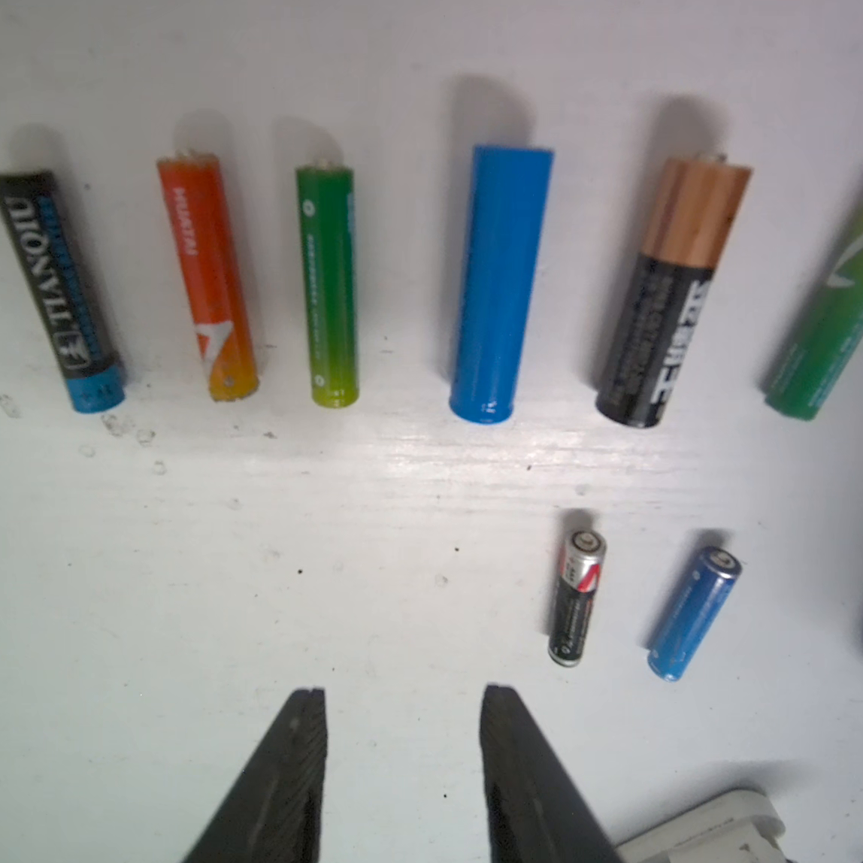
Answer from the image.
Is the gap between the fingertips and the batteries at <504, 283> smaller than 20 centimetres? Return a boolean. -> True
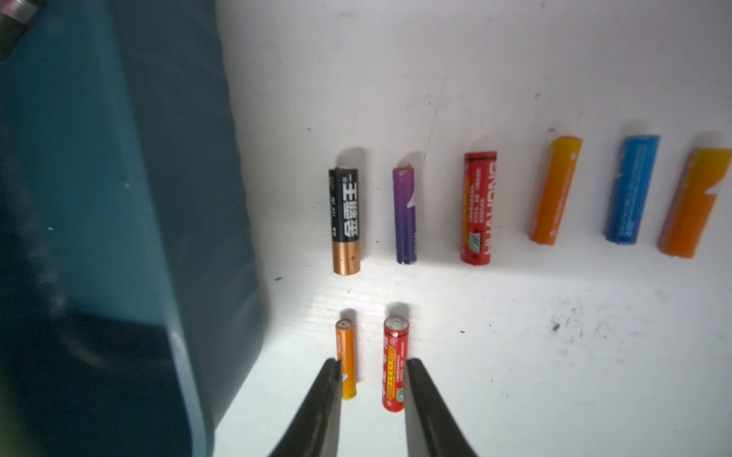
Is the gap between the fingertips and the red battery at <394, 364> smaller than 2 centimetres? Return a boolean. -> False
